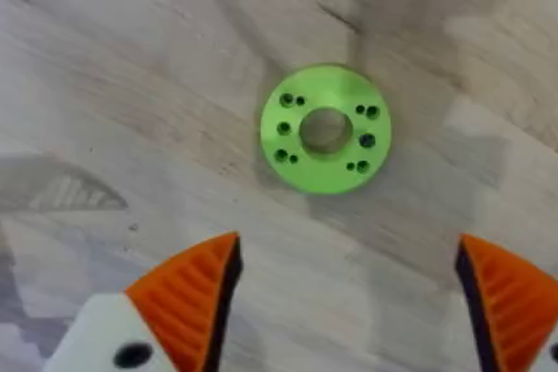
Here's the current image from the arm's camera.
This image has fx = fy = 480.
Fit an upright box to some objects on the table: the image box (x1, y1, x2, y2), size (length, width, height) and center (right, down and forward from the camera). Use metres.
- green plastic ring: [260, 65, 392, 194]; [0.086, 0.086, 0.022]; [0.034, -0.039, 0.334] m

